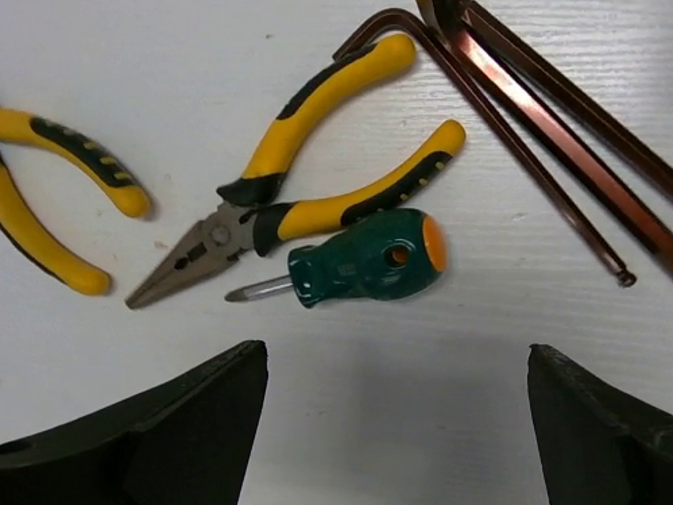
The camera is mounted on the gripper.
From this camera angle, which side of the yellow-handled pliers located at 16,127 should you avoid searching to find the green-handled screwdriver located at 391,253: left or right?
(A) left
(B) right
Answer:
A
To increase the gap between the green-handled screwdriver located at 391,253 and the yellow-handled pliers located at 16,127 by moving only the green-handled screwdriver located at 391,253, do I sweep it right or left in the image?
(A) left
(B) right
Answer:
B
